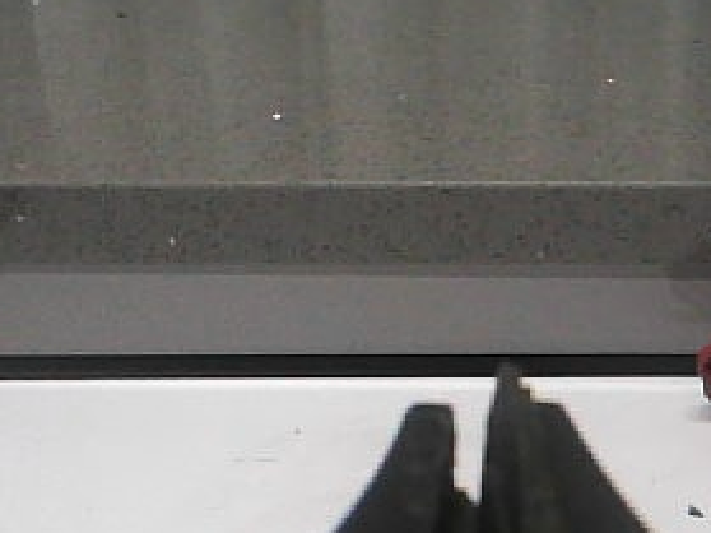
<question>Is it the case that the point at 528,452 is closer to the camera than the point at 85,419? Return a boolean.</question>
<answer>true</answer>
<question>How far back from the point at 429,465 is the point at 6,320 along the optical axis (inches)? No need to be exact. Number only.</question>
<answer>20</answer>
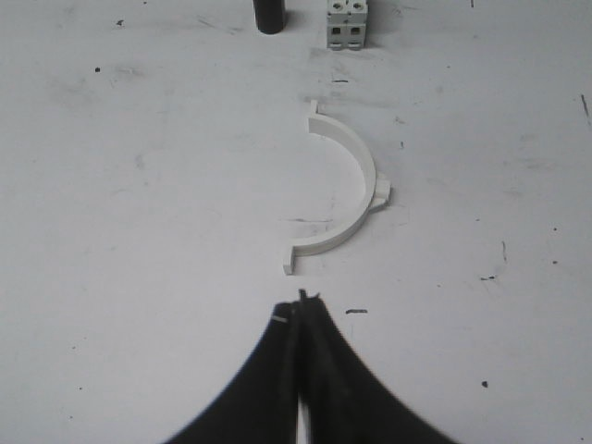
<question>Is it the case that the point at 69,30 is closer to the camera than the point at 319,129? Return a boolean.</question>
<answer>false</answer>
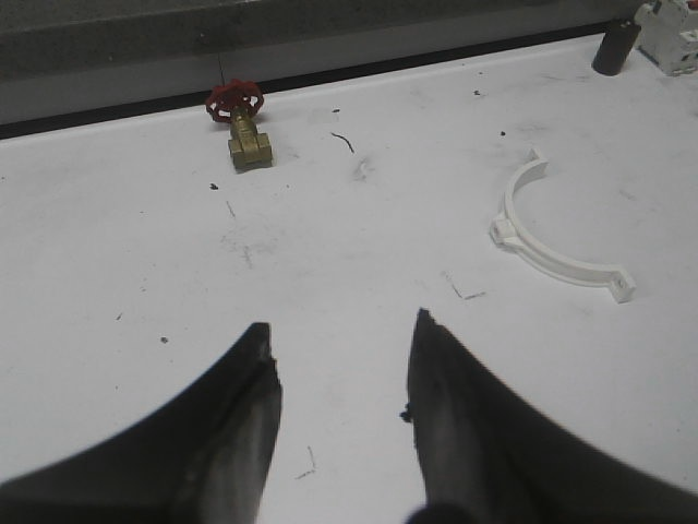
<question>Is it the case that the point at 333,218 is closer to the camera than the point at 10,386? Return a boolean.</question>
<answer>false</answer>
